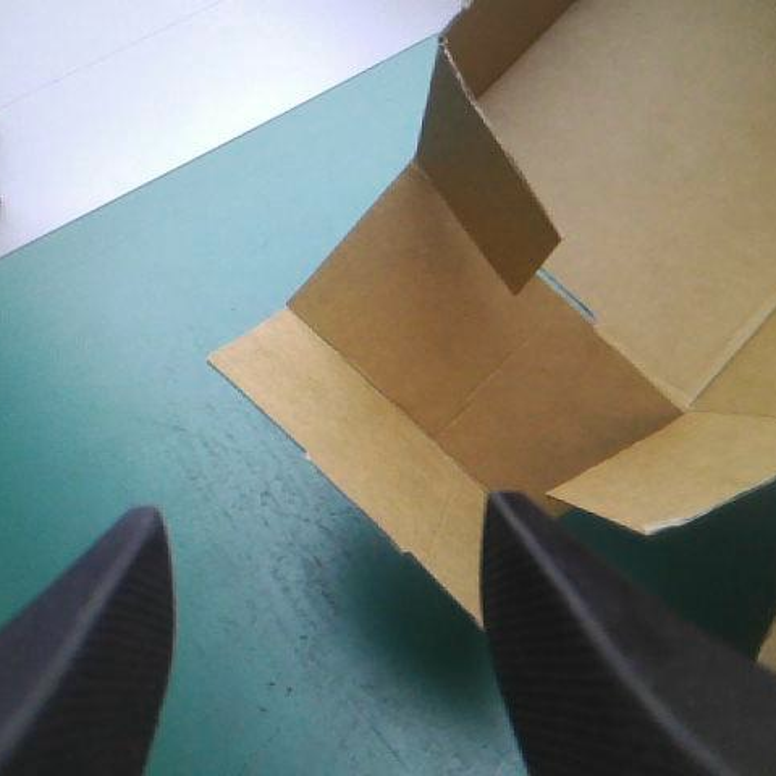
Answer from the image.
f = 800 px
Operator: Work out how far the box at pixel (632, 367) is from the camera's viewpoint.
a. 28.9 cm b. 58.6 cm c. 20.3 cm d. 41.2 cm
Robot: d
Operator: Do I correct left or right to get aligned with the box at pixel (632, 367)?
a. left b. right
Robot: b
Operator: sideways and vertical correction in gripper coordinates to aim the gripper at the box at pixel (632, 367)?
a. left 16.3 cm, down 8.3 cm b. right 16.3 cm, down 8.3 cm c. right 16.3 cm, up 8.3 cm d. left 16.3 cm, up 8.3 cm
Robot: b
